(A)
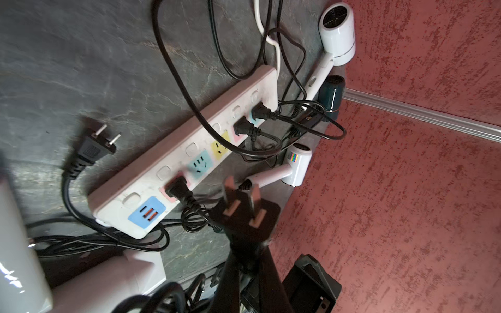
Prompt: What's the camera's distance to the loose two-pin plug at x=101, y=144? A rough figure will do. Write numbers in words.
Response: six inches

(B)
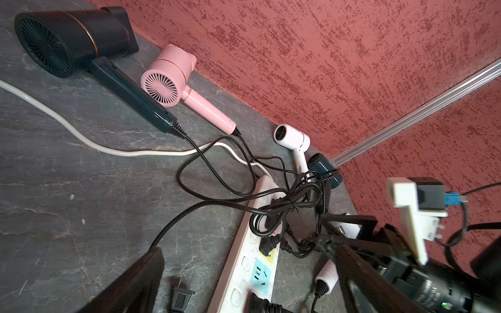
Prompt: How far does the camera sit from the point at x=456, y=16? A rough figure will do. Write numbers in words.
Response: eighteen inches

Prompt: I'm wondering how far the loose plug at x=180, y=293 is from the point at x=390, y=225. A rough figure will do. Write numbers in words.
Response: twelve inches

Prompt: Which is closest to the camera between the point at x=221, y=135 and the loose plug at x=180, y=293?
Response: the loose plug at x=180, y=293

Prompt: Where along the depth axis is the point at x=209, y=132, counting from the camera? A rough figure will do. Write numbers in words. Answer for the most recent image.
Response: sixteen inches

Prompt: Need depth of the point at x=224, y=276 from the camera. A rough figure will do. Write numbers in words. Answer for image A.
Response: three inches

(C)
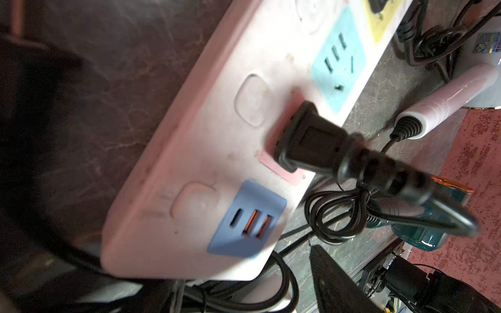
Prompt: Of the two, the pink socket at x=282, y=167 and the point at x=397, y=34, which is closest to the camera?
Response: the pink socket at x=282, y=167

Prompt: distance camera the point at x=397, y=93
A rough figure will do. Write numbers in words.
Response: eight inches

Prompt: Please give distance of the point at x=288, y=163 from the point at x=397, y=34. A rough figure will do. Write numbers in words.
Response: seven inches

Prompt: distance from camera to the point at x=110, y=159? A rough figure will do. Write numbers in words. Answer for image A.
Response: seven inches

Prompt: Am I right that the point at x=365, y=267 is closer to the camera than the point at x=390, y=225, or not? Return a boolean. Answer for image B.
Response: true

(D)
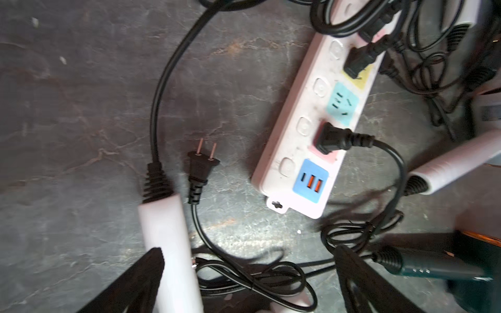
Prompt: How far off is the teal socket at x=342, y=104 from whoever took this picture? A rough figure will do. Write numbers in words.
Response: seven inches

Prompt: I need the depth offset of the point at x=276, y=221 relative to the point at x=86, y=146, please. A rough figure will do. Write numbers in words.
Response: two inches

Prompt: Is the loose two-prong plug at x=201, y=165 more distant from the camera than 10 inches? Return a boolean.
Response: false

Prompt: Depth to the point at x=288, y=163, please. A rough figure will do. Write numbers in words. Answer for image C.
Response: three inches

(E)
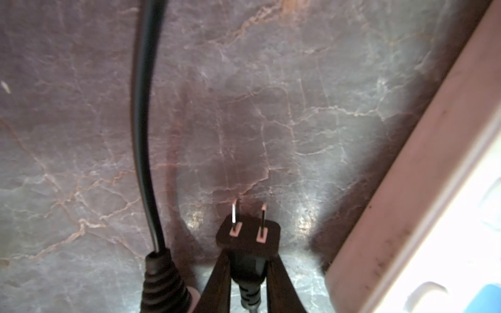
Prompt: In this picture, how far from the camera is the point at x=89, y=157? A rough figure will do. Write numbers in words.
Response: four inches

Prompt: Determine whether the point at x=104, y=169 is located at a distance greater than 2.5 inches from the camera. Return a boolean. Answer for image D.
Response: true

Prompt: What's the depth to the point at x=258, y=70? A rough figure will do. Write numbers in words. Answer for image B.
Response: twenty inches

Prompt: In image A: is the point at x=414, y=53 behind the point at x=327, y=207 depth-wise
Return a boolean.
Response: false

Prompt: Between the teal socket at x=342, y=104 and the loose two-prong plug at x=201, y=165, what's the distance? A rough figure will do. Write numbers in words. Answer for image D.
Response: six inches

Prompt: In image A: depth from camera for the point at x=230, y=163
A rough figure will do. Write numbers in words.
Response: fourteen inches

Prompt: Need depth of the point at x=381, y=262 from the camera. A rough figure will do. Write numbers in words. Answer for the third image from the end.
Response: fourteen inches

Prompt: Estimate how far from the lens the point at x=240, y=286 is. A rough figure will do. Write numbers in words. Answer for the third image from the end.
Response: five inches

